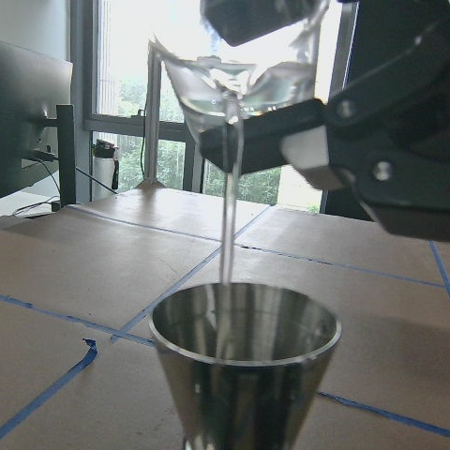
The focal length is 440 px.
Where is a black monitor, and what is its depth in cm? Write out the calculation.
Pixel: (24, 112)
Endpoints: (22, 188), (23, 48)
Size in the image = √((23 - 22)² + (188 - 48)²) = 140 px
Actual size ≈ 31.4 cm
Distance from the camera = focal length × actual size / size in the image = 440 × 31.4 / 140 = 98.7 cm
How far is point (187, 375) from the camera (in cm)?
21.7
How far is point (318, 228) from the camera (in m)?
1.048
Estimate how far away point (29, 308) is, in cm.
55.7
